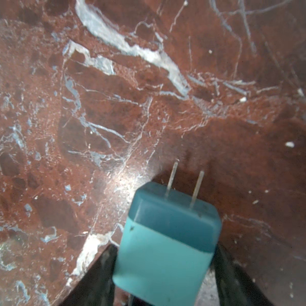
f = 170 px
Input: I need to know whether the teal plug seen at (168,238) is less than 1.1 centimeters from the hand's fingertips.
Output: no
